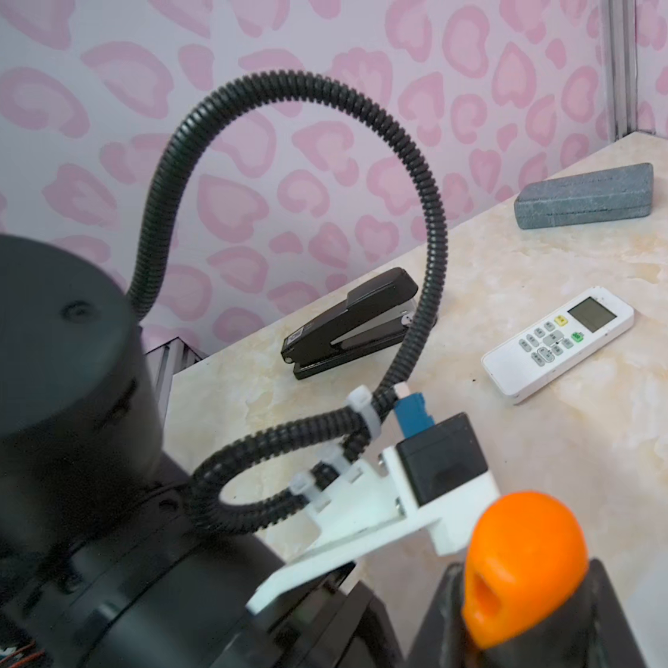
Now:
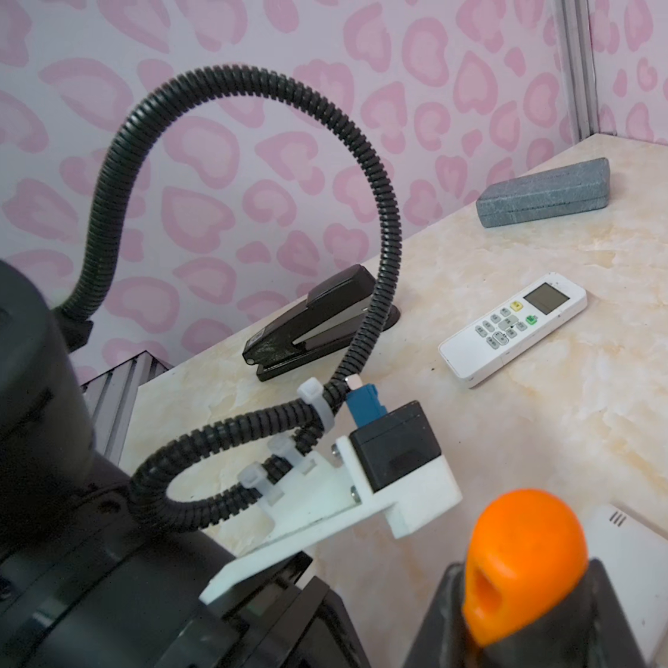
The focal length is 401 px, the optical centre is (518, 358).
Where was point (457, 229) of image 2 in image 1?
[492, 228]
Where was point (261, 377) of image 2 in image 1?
[298, 375]
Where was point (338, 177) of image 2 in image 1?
[372, 169]
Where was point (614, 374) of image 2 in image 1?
[664, 401]
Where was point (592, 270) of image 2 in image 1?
[636, 284]
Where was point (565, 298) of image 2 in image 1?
[612, 316]
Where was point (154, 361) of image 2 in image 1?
[186, 348]
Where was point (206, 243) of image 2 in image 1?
[240, 232]
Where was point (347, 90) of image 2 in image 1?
[386, 80]
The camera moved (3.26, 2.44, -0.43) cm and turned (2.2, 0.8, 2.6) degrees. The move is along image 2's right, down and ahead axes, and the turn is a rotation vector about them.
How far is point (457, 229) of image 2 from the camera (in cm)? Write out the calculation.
Match in image 1: (492, 228)
Lens distortion: small, but non-square pixels can throw off triangulation
Depth ~ 53.2 cm
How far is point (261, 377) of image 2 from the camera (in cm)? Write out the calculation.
Match in image 1: (298, 375)
Lens distortion: small
With the camera's turn undone = (298, 375) rotated by (-2.2, -0.8, -2.6) degrees = (291, 401)
Parallax in x = 291 - 261 = 30 px
Pixels from centre = 291 - 518 = -227 px
Depth = (focal length * move right - pixels from centre * move ahead) / parallax = (401 * 3.26 - (-227) * (-0.43)) / 30 = (1307.26 - 97.61) / 30 = 1209.65 / 30 = 40.3 cm
